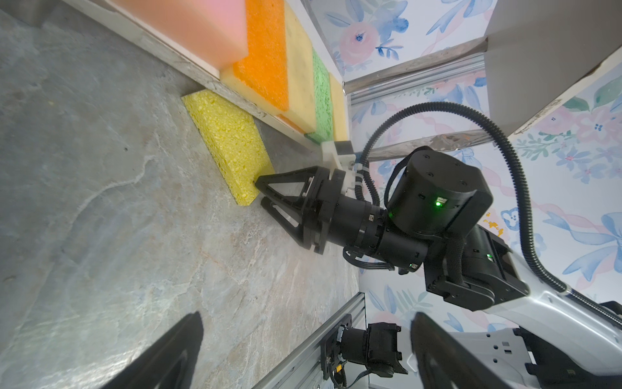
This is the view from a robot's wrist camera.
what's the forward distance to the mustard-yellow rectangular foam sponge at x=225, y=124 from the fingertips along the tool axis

The mustard-yellow rectangular foam sponge at x=225, y=124: 181 mm.

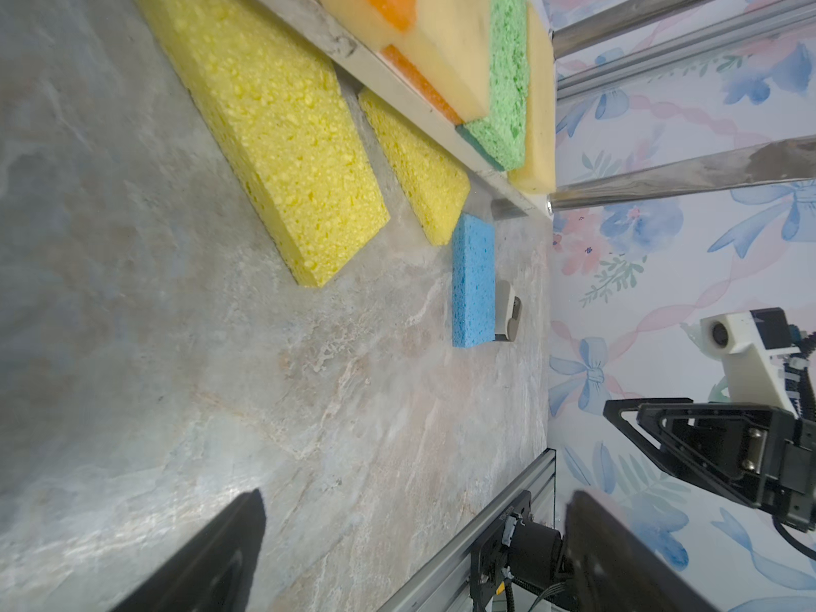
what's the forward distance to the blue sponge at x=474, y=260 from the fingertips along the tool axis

The blue sponge at x=474, y=260: 269 mm.

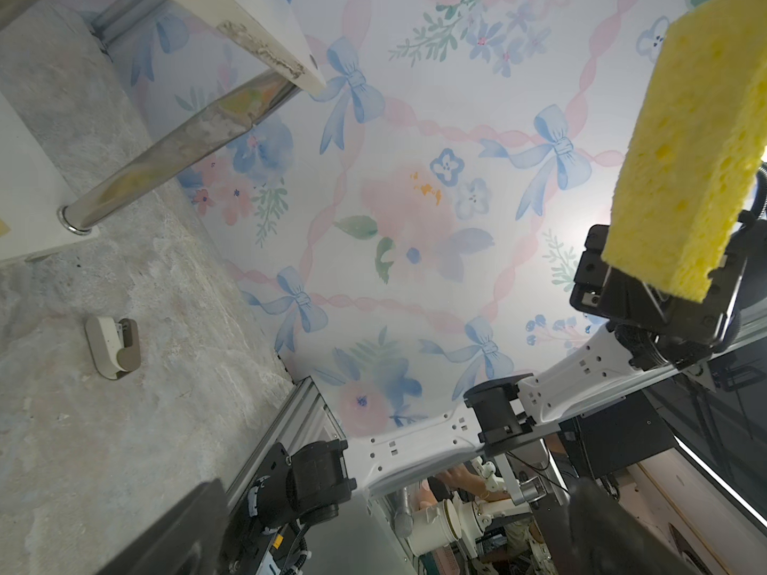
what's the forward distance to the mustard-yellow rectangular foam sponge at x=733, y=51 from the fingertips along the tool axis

The mustard-yellow rectangular foam sponge at x=733, y=51: 103 mm.

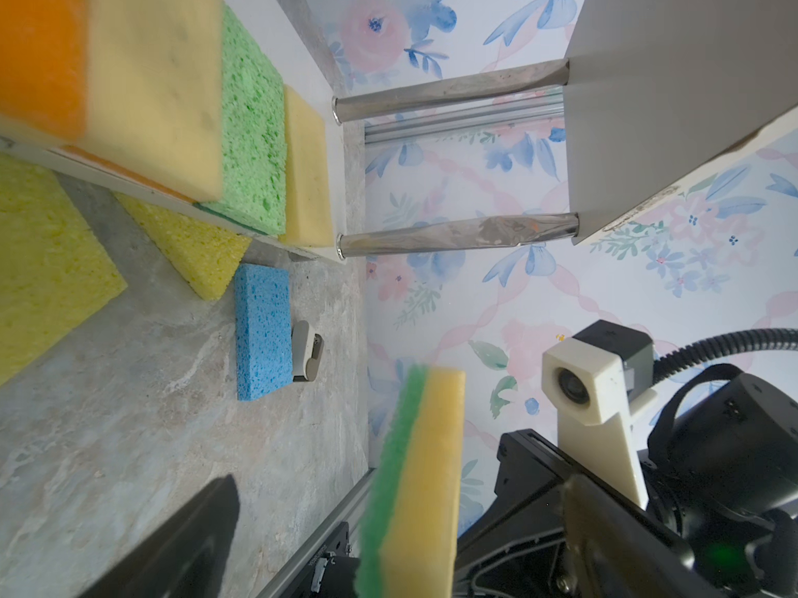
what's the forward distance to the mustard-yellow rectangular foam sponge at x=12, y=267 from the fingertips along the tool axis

The mustard-yellow rectangular foam sponge at x=12, y=267: 83 mm.

